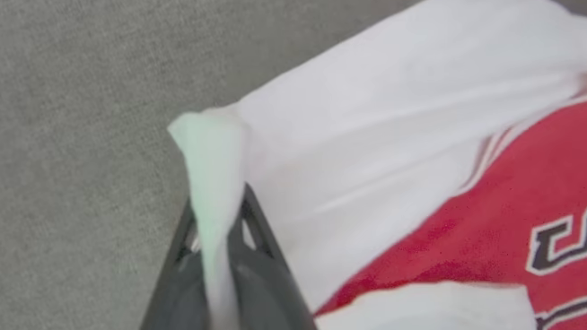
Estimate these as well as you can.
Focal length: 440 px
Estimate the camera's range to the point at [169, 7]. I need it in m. Around 0.183 m.
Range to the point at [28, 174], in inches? 7.2 in or so.
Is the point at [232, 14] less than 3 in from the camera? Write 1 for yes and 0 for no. 0
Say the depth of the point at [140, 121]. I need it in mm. It's about 187 mm away.
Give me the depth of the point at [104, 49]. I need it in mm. Its depth is about 181 mm.
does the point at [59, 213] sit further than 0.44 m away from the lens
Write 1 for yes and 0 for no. 0
